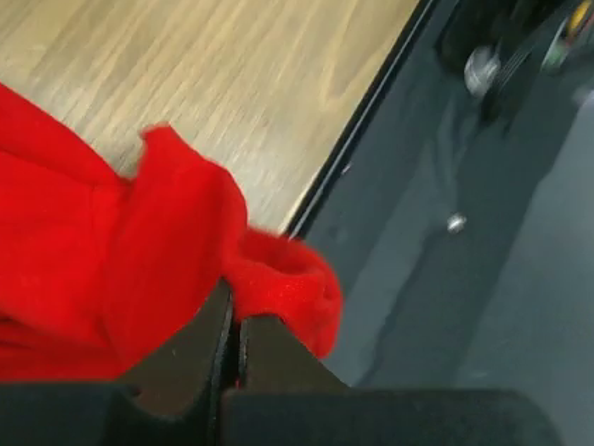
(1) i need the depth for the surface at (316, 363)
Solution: Roughly 88 millimeters
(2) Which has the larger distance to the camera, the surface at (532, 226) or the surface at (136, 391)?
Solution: The surface at (532, 226)
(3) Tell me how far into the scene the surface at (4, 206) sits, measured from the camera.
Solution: Roughly 207 millimeters
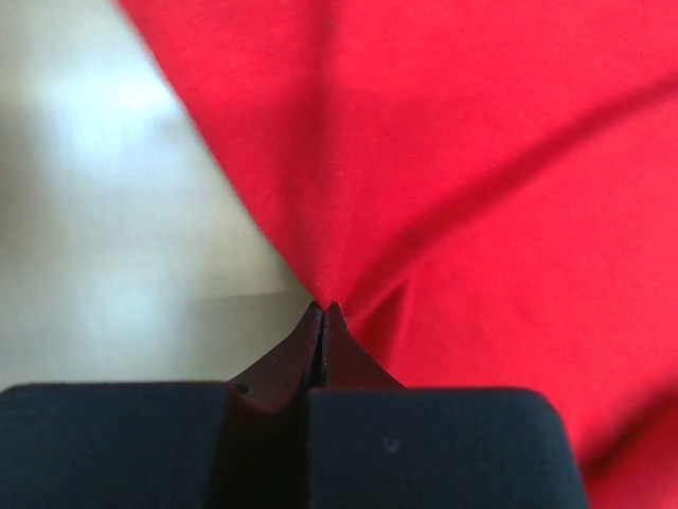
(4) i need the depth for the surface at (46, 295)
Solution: Roughly 139 millimeters
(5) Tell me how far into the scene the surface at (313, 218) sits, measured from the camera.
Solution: Roughly 150 millimeters
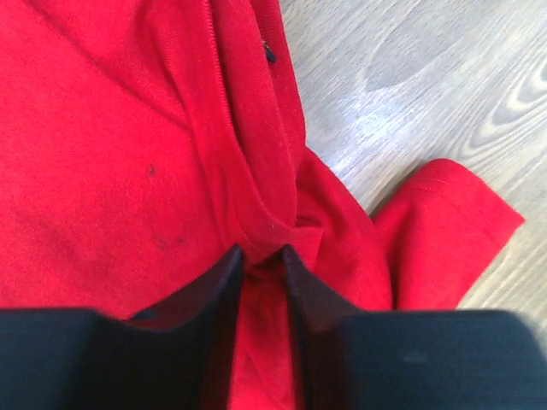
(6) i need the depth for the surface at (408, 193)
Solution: Roughly 178 millimeters
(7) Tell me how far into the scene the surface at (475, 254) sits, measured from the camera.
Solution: Roughly 187 millimeters
